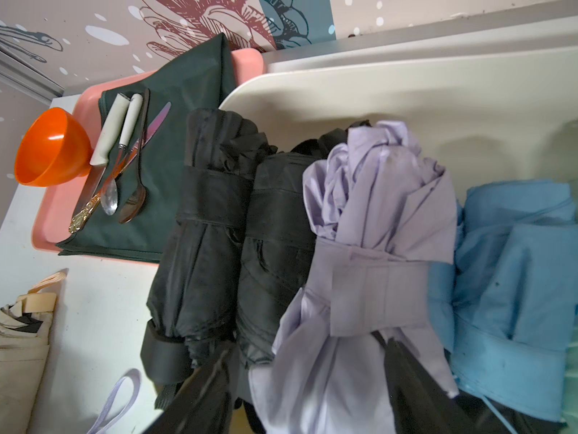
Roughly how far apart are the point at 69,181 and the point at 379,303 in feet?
1.568

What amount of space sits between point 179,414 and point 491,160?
9.91 inches

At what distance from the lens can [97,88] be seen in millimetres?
448

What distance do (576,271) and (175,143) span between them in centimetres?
38.9

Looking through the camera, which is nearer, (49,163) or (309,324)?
(309,324)

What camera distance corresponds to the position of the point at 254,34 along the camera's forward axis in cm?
34.6

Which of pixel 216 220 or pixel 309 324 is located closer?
pixel 309 324

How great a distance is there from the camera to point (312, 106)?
0.222 metres

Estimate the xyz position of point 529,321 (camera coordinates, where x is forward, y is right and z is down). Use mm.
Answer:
(111, 120, 48)

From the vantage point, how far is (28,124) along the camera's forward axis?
0.565 meters

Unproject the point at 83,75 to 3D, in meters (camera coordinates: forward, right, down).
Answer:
(0.519, -0.406, -0.264)

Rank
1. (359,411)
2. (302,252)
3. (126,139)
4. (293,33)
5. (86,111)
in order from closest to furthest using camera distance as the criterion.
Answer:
1. (359,411)
2. (302,252)
3. (293,33)
4. (126,139)
5. (86,111)

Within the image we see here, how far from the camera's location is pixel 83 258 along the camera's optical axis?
1.229 ft

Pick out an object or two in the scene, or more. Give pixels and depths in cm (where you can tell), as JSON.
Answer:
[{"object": "cream storage box", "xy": [411, 93], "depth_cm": 18.0}, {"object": "lilac umbrella", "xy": [374, 245], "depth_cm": 11.3}, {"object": "beige umbrella", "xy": [9, 350]}]

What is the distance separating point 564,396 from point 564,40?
26.1 cm

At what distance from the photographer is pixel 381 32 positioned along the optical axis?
0.290 metres

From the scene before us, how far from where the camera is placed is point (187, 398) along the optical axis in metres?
0.071

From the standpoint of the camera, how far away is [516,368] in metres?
0.114
